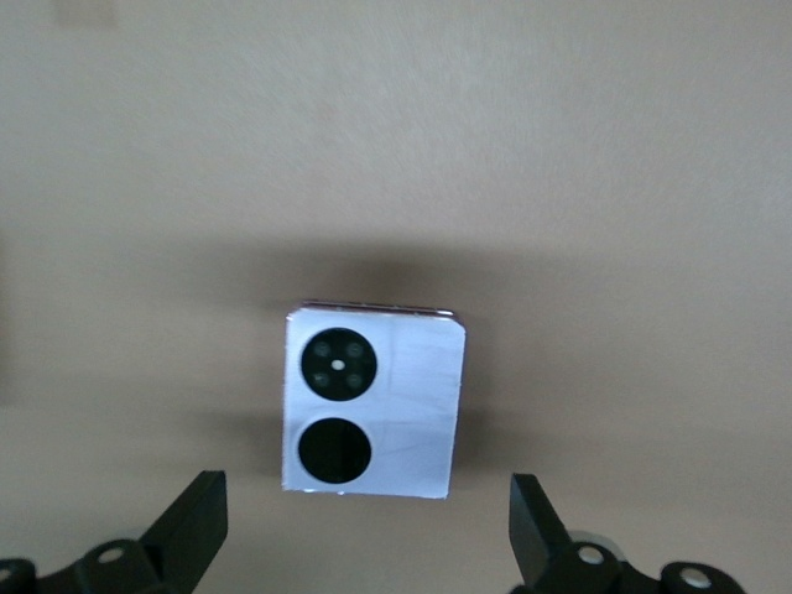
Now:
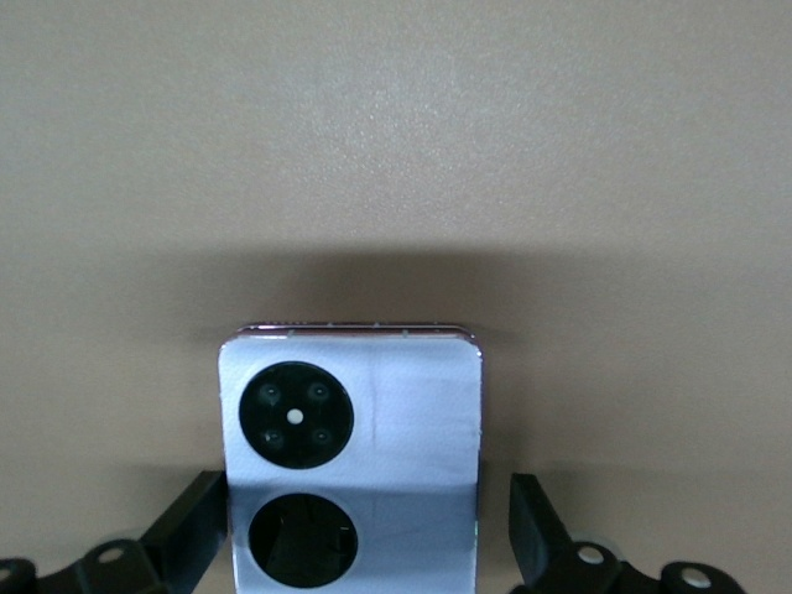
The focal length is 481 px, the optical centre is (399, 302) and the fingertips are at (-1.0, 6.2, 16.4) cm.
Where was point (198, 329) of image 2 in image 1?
[267, 301]
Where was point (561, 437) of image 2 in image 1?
[516, 392]
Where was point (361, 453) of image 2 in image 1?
[379, 393]
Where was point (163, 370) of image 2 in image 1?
[240, 328]
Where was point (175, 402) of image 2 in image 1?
[246, 351]
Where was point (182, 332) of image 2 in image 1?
[255, 302]
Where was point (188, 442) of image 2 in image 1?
[254, 380]
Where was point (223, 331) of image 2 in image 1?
[286, 303]
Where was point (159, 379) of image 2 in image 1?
[236, 334]
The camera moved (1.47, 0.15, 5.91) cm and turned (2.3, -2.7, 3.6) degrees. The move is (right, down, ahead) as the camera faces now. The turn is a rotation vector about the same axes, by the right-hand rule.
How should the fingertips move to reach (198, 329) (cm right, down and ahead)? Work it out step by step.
Match in image 1: (267, 301)
Lens distortion: small
Without the rotation = (267, 301) rotated by (-2.3, 2.7, -3.6) degrees = (292, 328)
Shift in x = 292 - 198 = 94 px
Pixels from centre = 292 - 399 = -107 px
Depth = (focal length · move right - pixels from centre · move ahead) / shift = (481 · 1.47 - (-107) · 5.91) / 94 = (707.07 - (-632.37)) / 94 = 1339.44 / 94 = 14.2 cm
Right of the camera = (x - centre x) · depth / focal length = (198 - 399) · 14.2 / 481 = -5.9 cm
Down from the camera = (y - centre y) · depth / focal length = (329 - 302) · 14.2 / 481 = 0.8 cm
Offset = (right, down, depth) - fingertips = (-5.9, 0.8, 14.2) - (-1.0, 6.2, 16.4) = (-4.9, -5.4, -2.2) cm
Between the fingers? no
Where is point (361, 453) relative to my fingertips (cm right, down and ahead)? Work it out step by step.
Match in image 1: (379, 393)
Lens distortion: small
Without the rotation = (379, 393) rotated by (-2.3, 2.7, -3.6) degrees = (408, 413)
Shift in x = 408 - 361 = 47 px
Pixels from centre = 408 - 399 = 9 px
Depth = (focal length · move right - pixels from centre · move ahead) / shift = (481 · 1.47 - 9 · 5.91) / 47 = (707.07 - 53.19) / 47 = 653.88 / 47 = 13.9 cm
Right of the camera = (x - centre x) · depth / focal length = (361 - 399) · 13.9 / 481 = -1.1 cm
Down from the camera = (y - centre y) · depth / focal length = (453 - 302) · 13.9 / 481 = 4.4 cm
Offset = (right, down, depth) - fingertips = (-1.1, 4.4, 13.9) - (-1.0, 6.2, 16.4) = (-0.1, -1.8, -2.5) cm
Between the fingers? no
